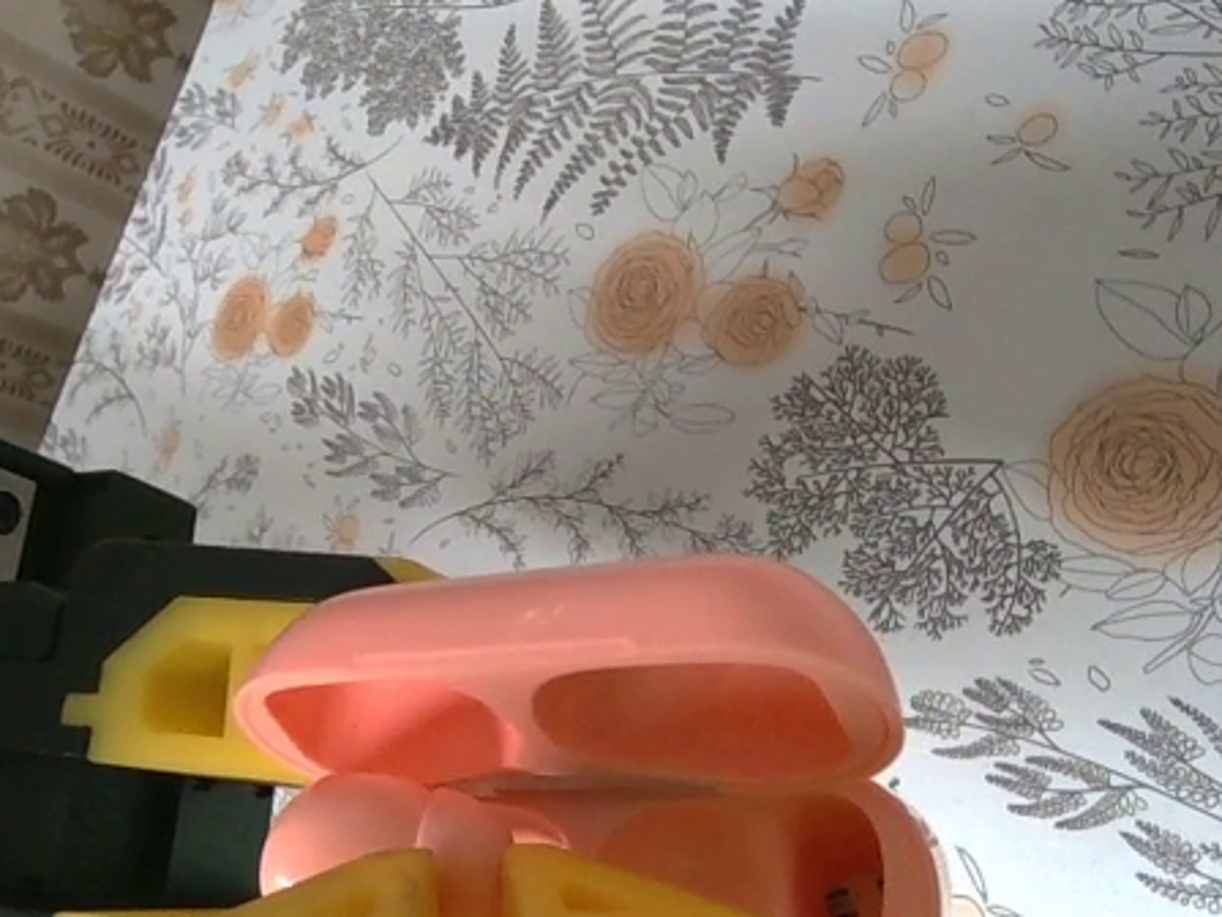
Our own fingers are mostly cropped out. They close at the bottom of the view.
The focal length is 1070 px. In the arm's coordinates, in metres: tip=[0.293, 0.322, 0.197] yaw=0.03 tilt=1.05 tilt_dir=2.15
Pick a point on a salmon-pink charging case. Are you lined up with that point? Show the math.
Salmon-pink charging case: pixel (683, 721)
Going straight down, the gripper lands at: (1053, 902)
Error right in the picture ≈ 0.016 m (as if seen from straight overhead; perspective puts the point's pixel left of the landing spot)
Error up in the picture ≈ 0.014 m
Picture right, in the arm's axes = (cos(yaw), sin(yaw)) = (cos(0.03), sin(0.03)) = (1.000, 0.030)
Picture up, in the arm's axes = (-sin(yaw), cos(yaw)) = (-0.030, 1.000)
Move = error right × picture right + error up × picture up = 0.016 × (1.000, 0.030) + 0.014 × (-0.030, 1.000) = (0.016, 0.014) m
Goal = tip + move = (0.293, 0.322) + (0.016, 0.014) = (0.309, 0.336) m
Distance to move = √(0.016² + 0.014²) = 0.021 m
Lined up (within 0.02 m)? 0.021 ≥ 0.02, so no
